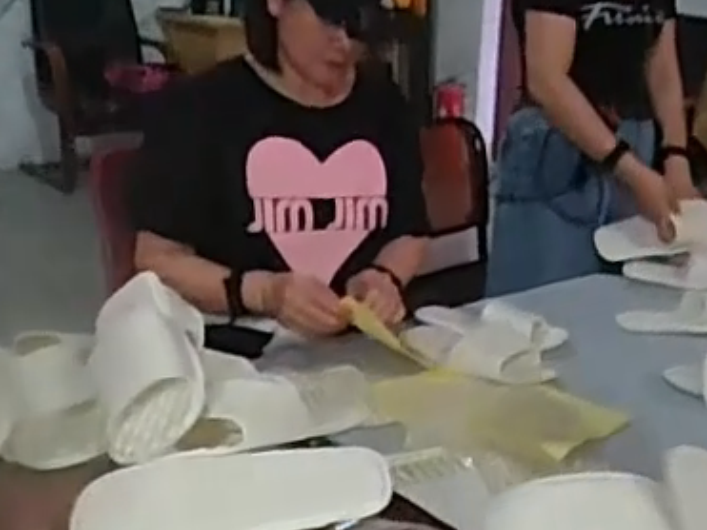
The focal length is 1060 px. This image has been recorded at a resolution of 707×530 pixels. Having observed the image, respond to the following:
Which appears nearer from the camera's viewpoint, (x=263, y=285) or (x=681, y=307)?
(x=263, y=285)

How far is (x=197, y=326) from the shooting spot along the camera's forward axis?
38.89 inches

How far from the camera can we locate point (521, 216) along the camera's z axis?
2.189 metres

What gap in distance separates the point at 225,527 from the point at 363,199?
0.975 m

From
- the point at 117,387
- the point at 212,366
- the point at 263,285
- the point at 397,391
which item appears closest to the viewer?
the point at 117,387

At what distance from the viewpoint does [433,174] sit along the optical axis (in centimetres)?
291.1

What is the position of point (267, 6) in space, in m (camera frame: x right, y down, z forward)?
(-0.125, -0.379, 1.571)

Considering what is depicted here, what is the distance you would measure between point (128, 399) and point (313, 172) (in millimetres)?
820

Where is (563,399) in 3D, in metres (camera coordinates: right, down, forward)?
(0.254, 0.163, 1.274)

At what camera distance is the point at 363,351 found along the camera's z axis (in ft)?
5.202

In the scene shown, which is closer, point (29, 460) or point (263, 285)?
point (29, 460)

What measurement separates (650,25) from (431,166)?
86.8cm

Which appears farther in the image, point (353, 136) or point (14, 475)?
point (353, 136)

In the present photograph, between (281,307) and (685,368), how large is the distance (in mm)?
616

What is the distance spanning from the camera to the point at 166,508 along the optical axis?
0.811 meters

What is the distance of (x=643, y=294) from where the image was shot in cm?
174.8

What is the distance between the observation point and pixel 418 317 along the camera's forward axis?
1.621 meters

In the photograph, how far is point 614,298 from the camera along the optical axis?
1736 mm

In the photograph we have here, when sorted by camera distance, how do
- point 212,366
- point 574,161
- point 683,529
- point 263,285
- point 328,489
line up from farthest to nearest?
1. point 574,161
2. point 263,285
3. point 212,366
4. point 328,489
5. point 683,529

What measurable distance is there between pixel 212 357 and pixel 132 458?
0.187 meters

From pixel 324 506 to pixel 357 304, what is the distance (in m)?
0.673

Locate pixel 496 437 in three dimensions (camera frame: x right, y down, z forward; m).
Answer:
(0.171, 0.206, 1.262)

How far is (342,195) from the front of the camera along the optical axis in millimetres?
1687
